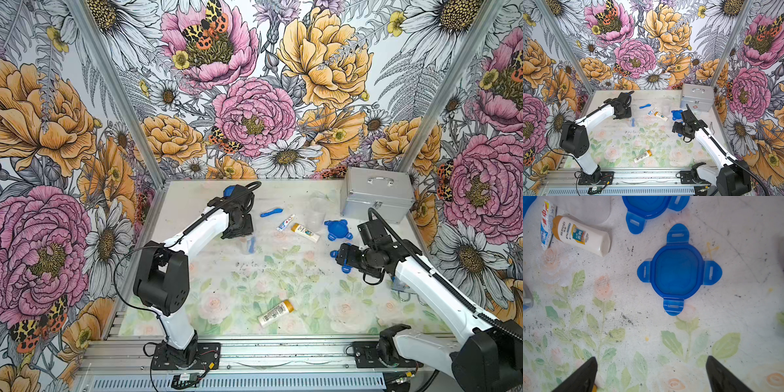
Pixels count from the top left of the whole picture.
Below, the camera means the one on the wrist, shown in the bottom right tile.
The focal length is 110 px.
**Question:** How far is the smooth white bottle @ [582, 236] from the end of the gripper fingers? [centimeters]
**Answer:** 21.4 centimeters.

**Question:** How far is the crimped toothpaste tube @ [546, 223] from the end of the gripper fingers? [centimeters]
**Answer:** 31.9 centimeters.

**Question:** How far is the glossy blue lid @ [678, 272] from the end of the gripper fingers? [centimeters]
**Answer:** 13.0 centimeters.

